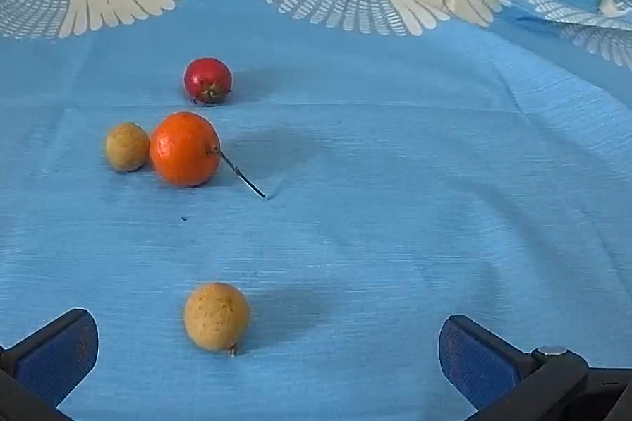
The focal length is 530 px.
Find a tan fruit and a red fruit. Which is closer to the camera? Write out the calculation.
Tan fruit: pixel (128, 145), depth ≈ 27.3 cm
Red fruit: pixel (207, 80), depth ≈ 31.8 cm
Depths: 27.3 < 31.8
Closer to the camera: tan fruit
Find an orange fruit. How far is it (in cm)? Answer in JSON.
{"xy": [185, 149], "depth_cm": 25.7}
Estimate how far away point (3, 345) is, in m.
0.193
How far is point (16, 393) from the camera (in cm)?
7.2
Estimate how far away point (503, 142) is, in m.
0.310
